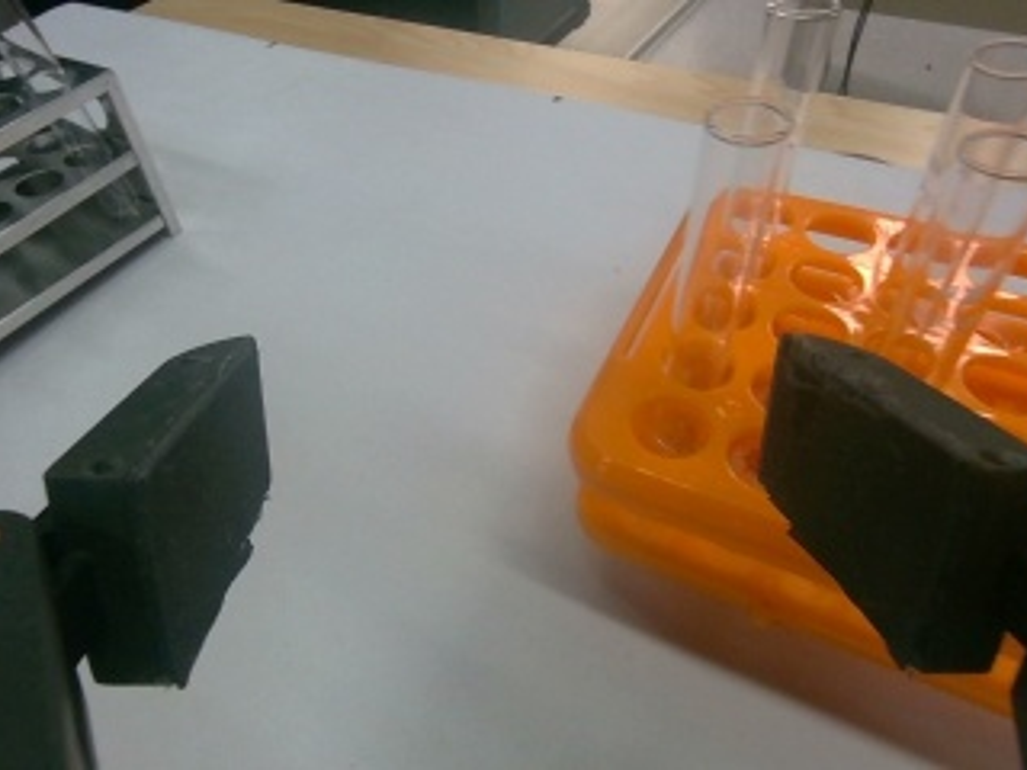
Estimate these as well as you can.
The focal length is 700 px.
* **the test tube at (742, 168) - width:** 1.5 cm
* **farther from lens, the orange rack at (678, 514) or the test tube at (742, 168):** the orange rack
